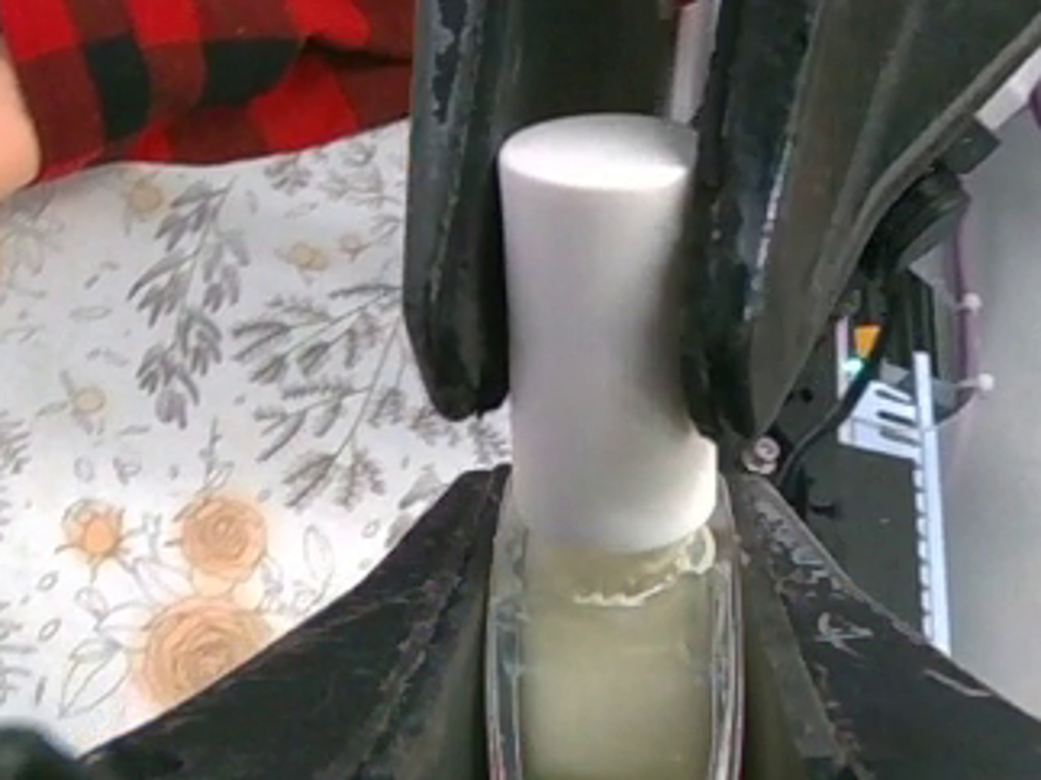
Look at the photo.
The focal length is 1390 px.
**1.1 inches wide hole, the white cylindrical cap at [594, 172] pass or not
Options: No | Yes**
Yes

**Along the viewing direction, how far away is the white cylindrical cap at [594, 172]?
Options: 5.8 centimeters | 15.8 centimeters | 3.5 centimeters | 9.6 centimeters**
9.6 centimeters

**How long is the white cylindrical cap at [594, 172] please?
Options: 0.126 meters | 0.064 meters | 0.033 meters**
0.033 meters

